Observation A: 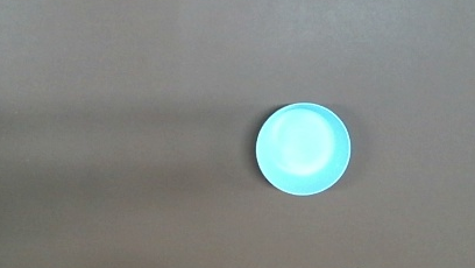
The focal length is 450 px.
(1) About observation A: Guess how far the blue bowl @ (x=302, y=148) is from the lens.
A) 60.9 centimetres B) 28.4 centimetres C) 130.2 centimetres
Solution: A
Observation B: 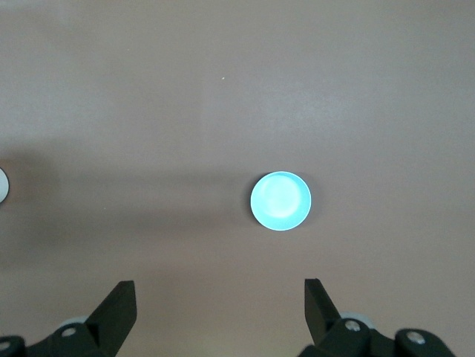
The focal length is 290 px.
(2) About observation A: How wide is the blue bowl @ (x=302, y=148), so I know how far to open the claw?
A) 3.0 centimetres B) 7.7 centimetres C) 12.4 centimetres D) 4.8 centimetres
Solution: C
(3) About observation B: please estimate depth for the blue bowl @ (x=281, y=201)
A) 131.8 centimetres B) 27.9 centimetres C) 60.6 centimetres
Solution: C
